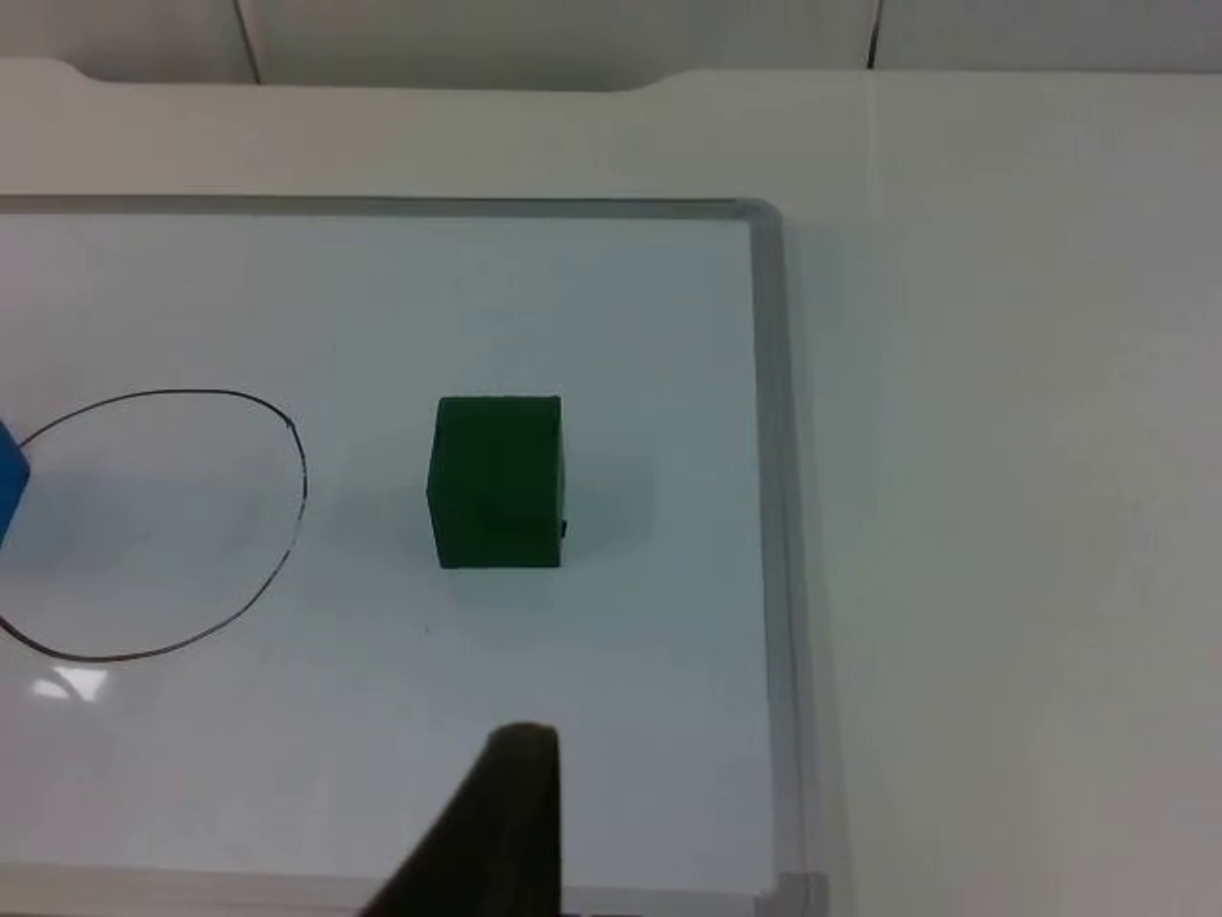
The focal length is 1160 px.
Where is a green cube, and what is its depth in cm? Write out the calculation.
Pixel: (499, 482)
Endpoints: (495, 398), (495, 568)
Size in the image = 568 - 398 = 170 px
Real size ≈ 6.8 cm
Depth = focal length * real size / size in the image = 1160 * 6.8 / 170 = 46.4 cm
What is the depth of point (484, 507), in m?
0.44
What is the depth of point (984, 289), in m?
0.58
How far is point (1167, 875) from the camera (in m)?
0.39
